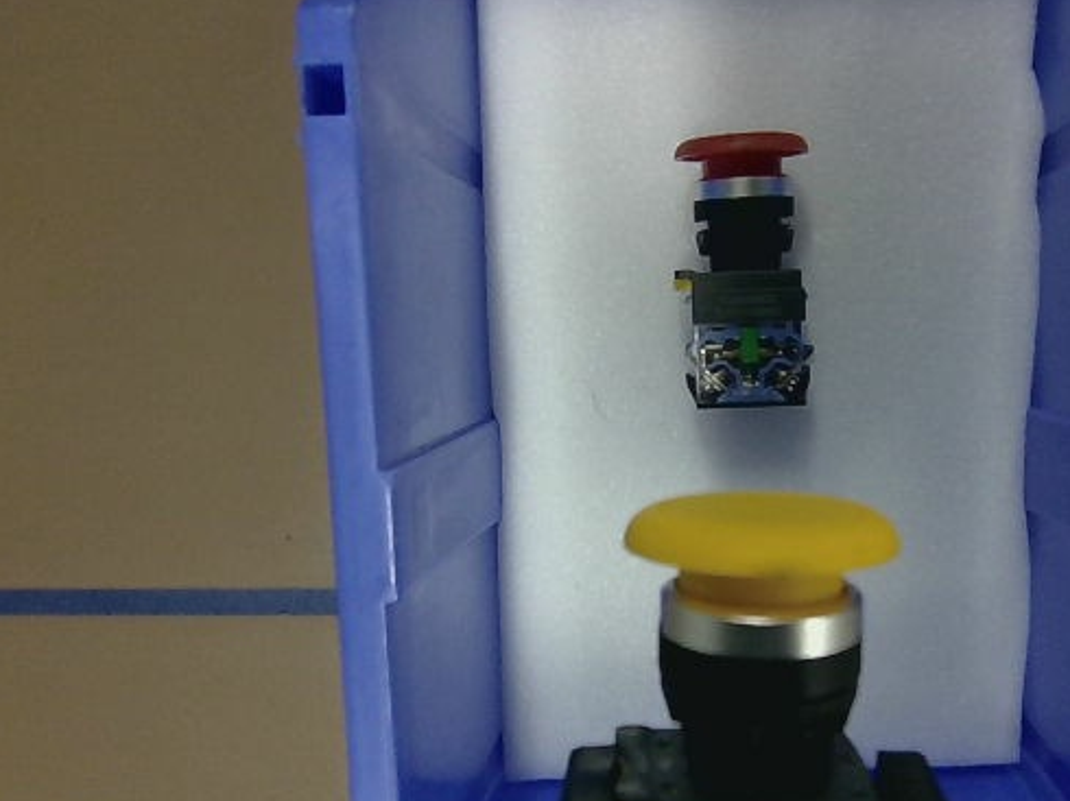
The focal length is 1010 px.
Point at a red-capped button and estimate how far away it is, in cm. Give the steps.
Pixel: (728, 156)
Opposite edges: (678, 159), (806, 151)
Size in the image = √((806 − 678)² + (159 − 151)²) = 128 px
Actual size ≈ 3.7 cm
Depth = focal length × actual size / size in the image = 1010 × 3.7 / 128 = 29.2 cm
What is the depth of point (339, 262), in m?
0.213
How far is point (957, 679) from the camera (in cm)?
33.4
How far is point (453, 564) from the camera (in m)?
0.275
